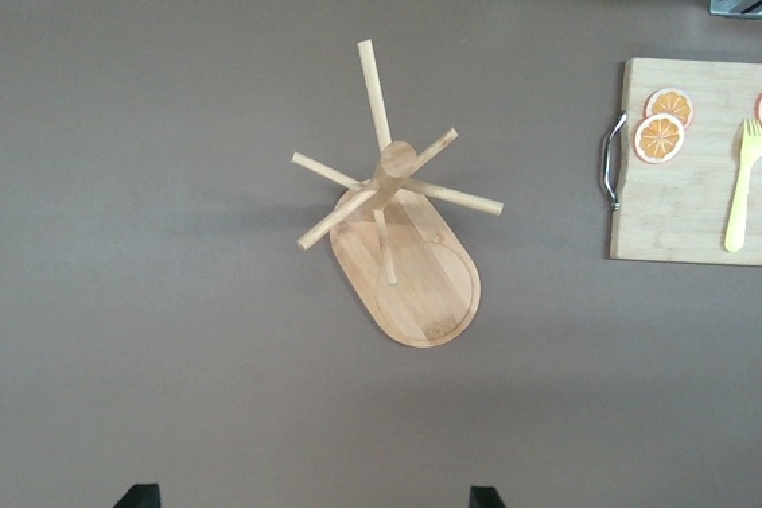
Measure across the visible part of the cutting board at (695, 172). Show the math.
Actual size ≈ 23.8 cm
Opposite edges: (691, 261), (701, 61)
Apparent size = √((701 − 691)² + (261 − 61)²) = 200 px
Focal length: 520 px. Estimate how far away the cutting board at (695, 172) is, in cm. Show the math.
Depth = focal length × actual size ÷ apparent size = 520 × 23.8 ÷ 200 = 61.9 cm
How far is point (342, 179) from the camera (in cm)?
49.2
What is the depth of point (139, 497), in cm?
14.1
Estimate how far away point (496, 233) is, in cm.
64.3
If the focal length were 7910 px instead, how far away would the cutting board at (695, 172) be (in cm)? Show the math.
Depth = focal length × actual size ÷ apparent size = 7910 × 23.8 ÷ 200 = 941.3 cm
